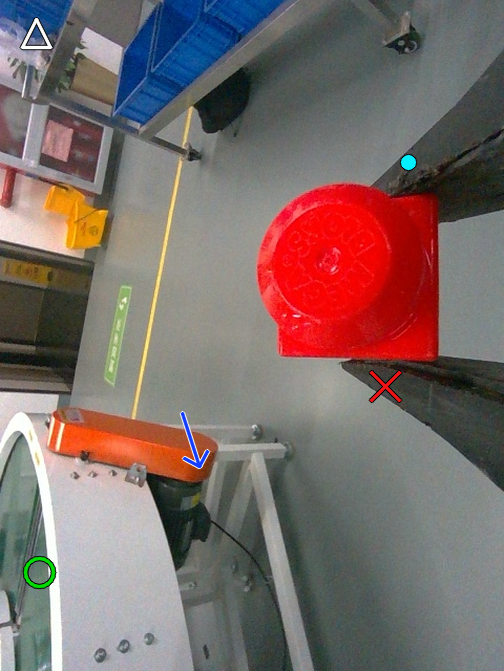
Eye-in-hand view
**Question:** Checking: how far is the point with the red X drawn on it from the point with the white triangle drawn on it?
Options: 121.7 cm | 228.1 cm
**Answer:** 228.1 cm

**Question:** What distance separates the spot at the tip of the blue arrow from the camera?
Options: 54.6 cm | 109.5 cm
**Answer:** 109.5 cm

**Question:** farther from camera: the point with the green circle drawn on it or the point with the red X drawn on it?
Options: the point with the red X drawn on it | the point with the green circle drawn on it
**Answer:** the point with the green circle drawn on it

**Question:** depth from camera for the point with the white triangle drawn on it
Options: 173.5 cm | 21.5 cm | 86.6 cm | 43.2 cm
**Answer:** 173.5 cm

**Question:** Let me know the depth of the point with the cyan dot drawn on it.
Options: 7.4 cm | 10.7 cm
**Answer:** 7.4 cm

